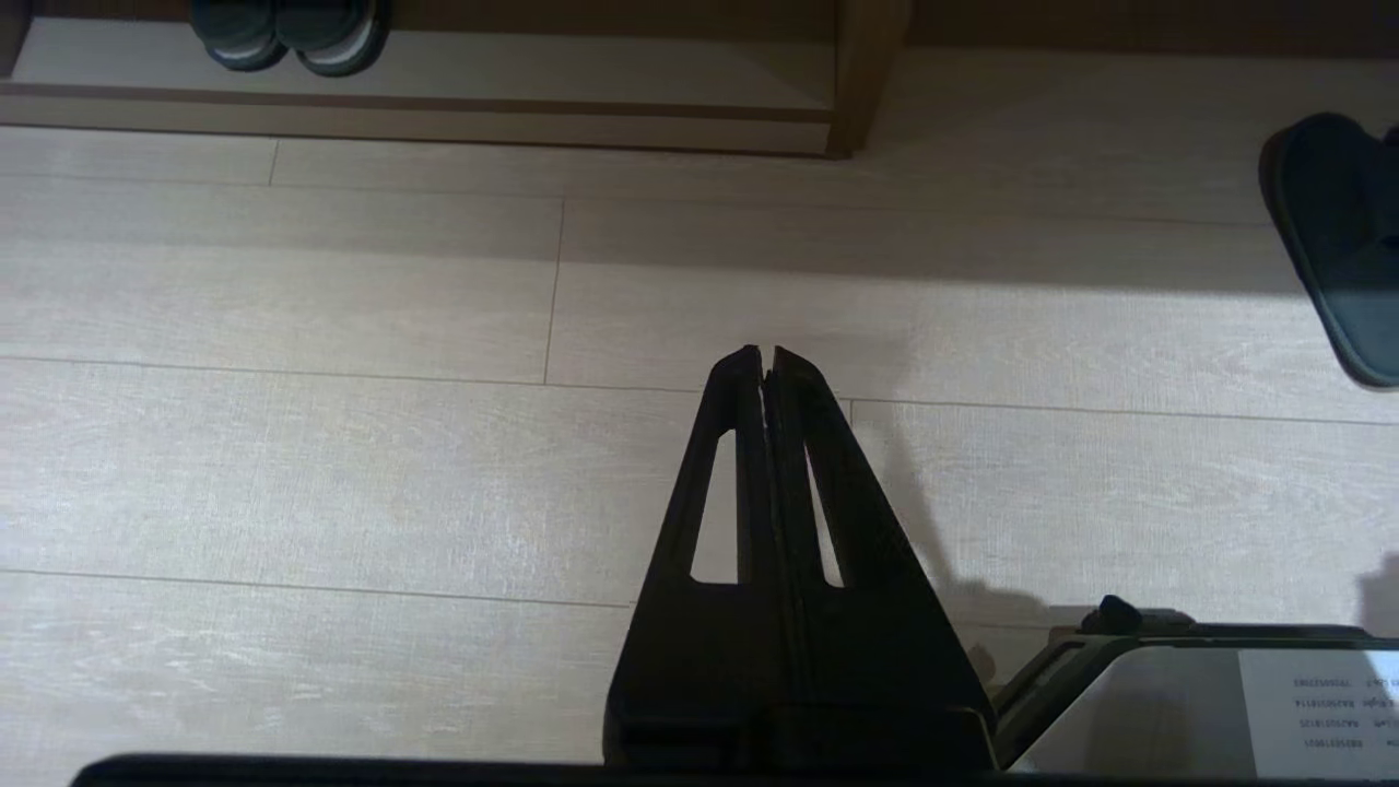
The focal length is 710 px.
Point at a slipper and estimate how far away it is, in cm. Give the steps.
Position in the image: (1328, 167)
Edge pixels: (1329, 114), (1329, 338)
Size in the image = 338 − 114 = 224 px
Actual size ≈ 22.2 cm
Distance from the camera = focal length × actual size / size in the image = 710 × 22.2 / 224 = 70.4 cm
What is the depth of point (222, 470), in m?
0.66
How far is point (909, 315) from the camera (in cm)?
67.9
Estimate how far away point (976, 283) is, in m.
0.69
